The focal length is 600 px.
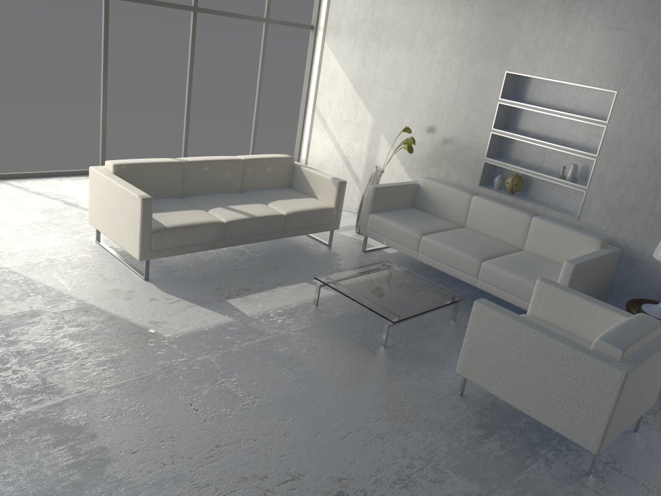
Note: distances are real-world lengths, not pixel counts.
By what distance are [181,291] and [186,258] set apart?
0.59m

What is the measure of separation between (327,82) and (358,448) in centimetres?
457

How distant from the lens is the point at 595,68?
4.47 metres

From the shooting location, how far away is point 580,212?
4.70 meters

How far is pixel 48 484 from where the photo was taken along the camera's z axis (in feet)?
7.60

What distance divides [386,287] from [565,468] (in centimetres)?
166

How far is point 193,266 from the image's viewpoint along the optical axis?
4451 millimetres

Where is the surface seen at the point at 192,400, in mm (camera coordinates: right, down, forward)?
(-673, 743, 2947)

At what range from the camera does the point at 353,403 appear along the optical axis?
10.3 ft

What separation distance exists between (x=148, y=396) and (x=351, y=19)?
4529mm

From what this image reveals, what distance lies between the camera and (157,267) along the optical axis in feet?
14.2

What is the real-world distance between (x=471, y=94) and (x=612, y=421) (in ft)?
10.8

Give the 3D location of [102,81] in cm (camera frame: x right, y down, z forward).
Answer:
(-225, -164, 598)

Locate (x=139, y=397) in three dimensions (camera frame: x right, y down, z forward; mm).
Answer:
(-918, 719, 2904)

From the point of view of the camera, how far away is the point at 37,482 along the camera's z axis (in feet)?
7.61

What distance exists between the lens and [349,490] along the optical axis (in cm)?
253

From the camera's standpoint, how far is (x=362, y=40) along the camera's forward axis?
19.8ft

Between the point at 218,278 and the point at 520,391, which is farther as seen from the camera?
the point at 218,278

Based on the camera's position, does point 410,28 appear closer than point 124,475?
No

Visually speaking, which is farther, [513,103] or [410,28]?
[410,28]

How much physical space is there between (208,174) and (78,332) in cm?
187

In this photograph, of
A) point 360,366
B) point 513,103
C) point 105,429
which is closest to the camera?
point 105,429

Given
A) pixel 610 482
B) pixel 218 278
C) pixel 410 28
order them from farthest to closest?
pixel 410 28, pixel 218 278, pixel 610 482
